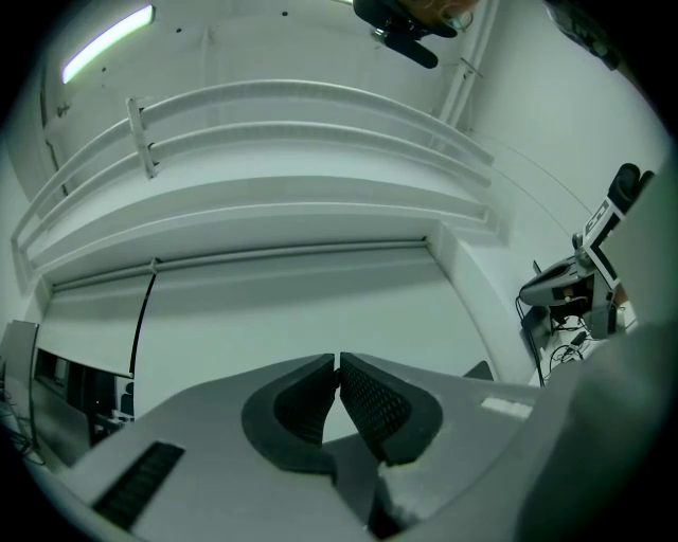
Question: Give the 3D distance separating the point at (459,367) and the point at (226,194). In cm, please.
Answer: Around 145.0 cm.

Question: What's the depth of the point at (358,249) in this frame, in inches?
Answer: Around 36.8 in.

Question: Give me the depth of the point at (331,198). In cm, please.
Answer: Around 89.3 cm.

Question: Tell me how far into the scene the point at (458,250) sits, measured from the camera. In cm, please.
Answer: Around 86.0 cm.

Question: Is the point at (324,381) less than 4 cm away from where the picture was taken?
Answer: No.

